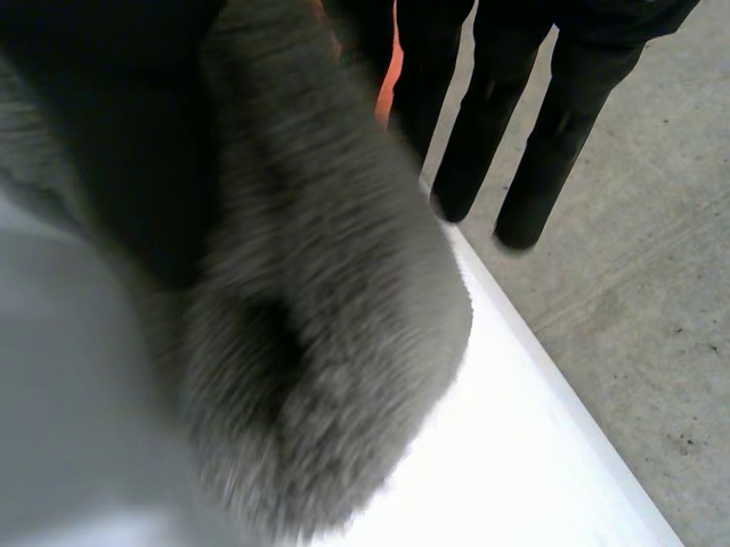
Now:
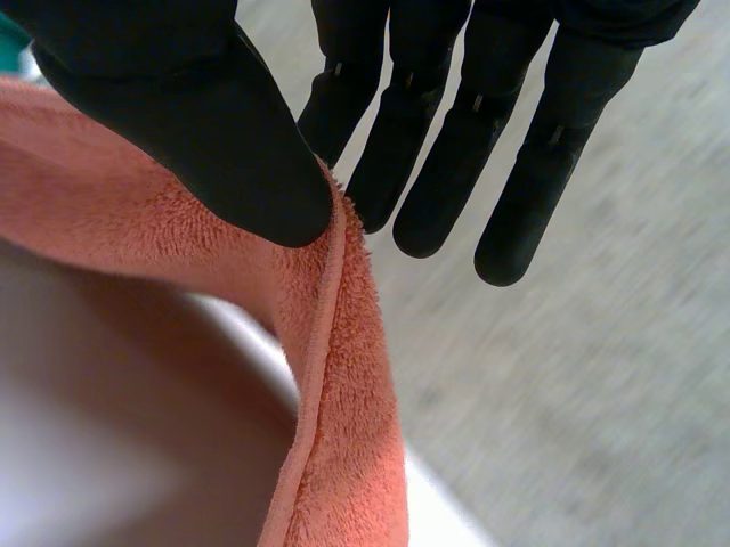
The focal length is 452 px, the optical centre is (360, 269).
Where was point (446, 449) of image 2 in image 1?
[697, 505]
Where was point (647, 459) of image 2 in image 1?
out of view
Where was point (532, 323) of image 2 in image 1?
out of view
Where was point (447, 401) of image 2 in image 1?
[707, 455]
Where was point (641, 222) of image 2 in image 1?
out of view
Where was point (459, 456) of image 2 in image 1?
[713, 518]
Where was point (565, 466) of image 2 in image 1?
out of view
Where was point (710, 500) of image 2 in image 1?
out of view
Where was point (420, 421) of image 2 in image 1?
[666, 465]
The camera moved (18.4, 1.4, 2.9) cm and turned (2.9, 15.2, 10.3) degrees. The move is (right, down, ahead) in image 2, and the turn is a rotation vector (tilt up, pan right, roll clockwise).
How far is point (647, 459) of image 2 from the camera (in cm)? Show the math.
In image 1: out of view, so can't triangulate
Depth ~ 50.1 cm
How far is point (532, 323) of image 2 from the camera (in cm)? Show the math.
In image 1: out of view, so can't triangulate
Depth ~ 56.4 cm
